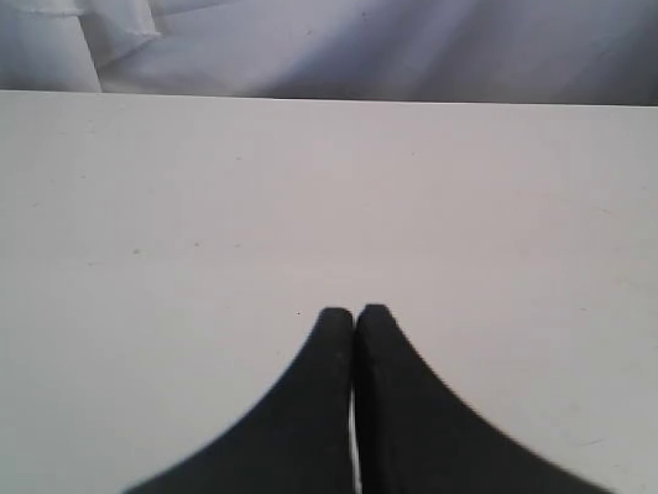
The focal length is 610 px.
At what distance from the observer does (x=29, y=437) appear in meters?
0.33

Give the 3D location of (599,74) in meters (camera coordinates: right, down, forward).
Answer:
(0.387, -0.246, 0.852)

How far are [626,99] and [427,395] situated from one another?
0.93m

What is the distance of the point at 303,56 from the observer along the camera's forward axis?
2.701 ft

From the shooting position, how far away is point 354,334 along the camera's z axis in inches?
4.07

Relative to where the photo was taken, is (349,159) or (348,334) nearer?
(348,334)

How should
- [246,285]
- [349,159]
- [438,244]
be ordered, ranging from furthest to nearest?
1. [349,159]
2. [438,244]
3. [246,285]

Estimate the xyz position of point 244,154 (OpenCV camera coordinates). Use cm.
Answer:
(-8.1, -8.9, 58.1)

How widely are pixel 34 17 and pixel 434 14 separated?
19.96 inches

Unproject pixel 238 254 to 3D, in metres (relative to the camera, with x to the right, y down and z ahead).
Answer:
(-0.067, 0.005, 0.452)

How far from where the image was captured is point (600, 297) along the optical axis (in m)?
0.41

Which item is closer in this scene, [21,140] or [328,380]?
[328,380]

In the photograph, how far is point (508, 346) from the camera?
37.6 centimetres

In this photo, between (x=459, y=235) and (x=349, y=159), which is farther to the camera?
(x=349, y=159)

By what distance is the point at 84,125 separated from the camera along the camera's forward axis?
2.071 feet

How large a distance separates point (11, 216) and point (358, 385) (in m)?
0.47

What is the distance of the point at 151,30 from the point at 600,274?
2.112 ft

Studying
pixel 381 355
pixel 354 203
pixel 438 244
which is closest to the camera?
pixel 381 355

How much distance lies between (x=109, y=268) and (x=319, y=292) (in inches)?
5.98

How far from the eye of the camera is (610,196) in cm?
51.8

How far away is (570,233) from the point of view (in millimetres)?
474

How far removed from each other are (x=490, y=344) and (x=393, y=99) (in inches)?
22.08

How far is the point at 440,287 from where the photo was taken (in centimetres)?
42.0
